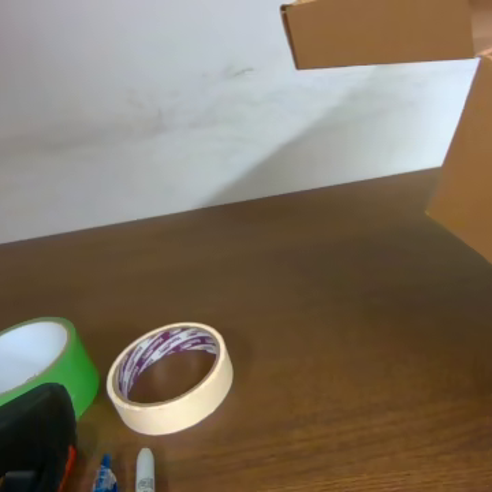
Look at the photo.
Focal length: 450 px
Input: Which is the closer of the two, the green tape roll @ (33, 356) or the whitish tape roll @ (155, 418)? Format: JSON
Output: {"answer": "whitish tape roll"}
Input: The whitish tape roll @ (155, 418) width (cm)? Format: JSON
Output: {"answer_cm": 8.4}
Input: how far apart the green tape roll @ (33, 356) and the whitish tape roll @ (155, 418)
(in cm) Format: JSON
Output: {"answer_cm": 13.7}
